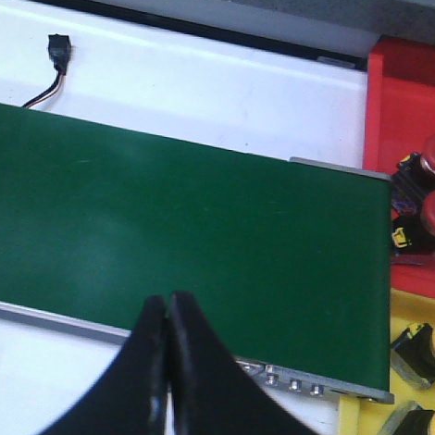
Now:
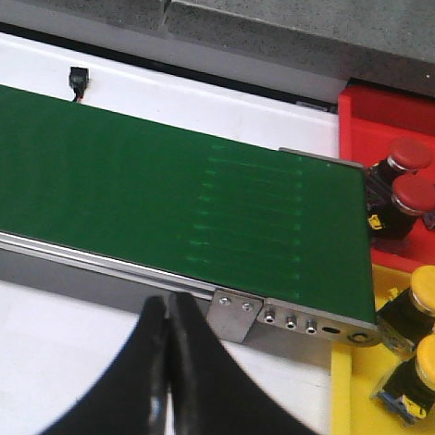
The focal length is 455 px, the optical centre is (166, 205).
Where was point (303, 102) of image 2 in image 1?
[325, 57]
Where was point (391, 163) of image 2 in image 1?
[423, 164]
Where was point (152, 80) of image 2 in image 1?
[146, 42]
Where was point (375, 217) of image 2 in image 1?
[400, 231]
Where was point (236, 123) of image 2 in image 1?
[245, 95]
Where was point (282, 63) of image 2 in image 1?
[301, 18]
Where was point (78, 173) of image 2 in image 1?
[59, 214]
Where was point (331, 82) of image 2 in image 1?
[361, 35]
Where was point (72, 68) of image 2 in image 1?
[50, 37]
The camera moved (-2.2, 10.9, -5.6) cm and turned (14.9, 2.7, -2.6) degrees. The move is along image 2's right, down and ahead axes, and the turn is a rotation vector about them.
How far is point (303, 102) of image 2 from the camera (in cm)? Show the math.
Same point in image 1: (325, 57)
Lens distortion: small
With the camera's turn undone = (325, 57) rotated by (-14.9, -2.7, 2.6) degrees = (298, 188)
Disparity in y = 188 − 102 = 86 px
Pixels from centre = 188 − 205 = -17 px
Depth = (focal length × move down − pixels from centre × move ahead) / disparity = (455 × 10.9 − (-17) × (-5.6)) / 86 = (4959.5 − 95.2) / 86 = 4864.3 / 86 = 56.6 cm
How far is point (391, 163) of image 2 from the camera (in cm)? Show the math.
Same point in image 1: (423, 164)
Lens distortion: small
With the camera's turn undone = (423, 164) rotated by (-14.9, -2.7, 2.6) degrees = (398, 294)
Disparity in y = 294 − 163 = 131 px
Pixels from centre = 294 − 205 = 89 px
Depth = (focal length × move down − pixels from centre × move ahead) / disparity = (455 × 10.9 − 89 × (-5.6)) / 131 = (4959.5 − (-498.4)) / 131 = 5457.9 / 131 = 41.7 cm
